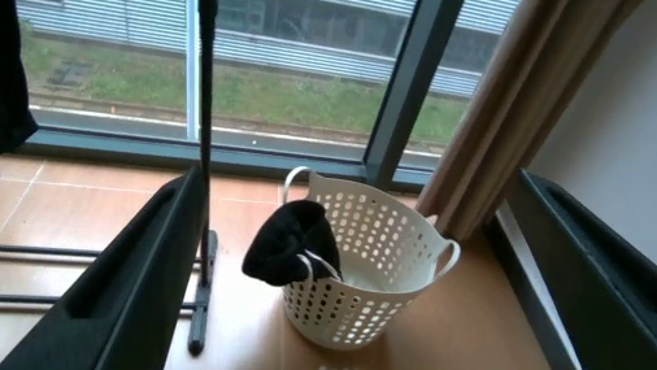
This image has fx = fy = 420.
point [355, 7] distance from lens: 139.4 cm
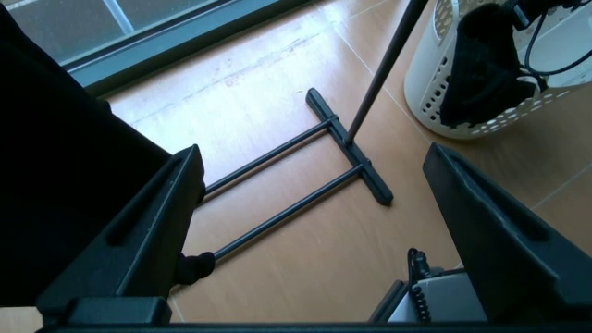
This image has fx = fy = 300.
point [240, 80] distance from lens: 94.0 cm
